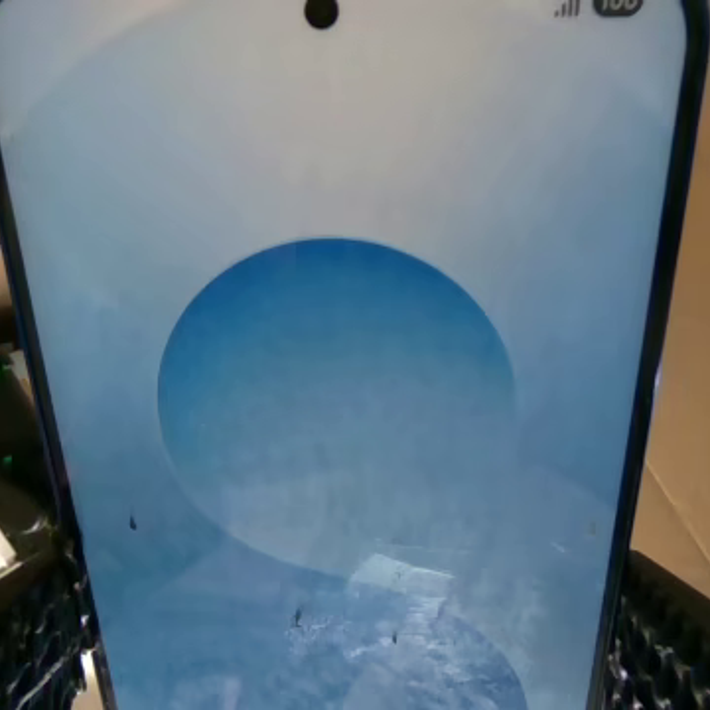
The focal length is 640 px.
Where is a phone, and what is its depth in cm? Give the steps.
Position in the image: (340, 196)
Edges: (28, 355), (657, 355)
Apparent size = 657 - 28 = 629 px
True size ~ 7.4 cm
Distance = focal length * true size / apparent size = 640 * 7.4 / 629 = 7.5 cm
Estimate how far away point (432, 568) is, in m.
0.085
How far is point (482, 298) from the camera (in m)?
0.072
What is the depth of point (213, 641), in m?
0.091
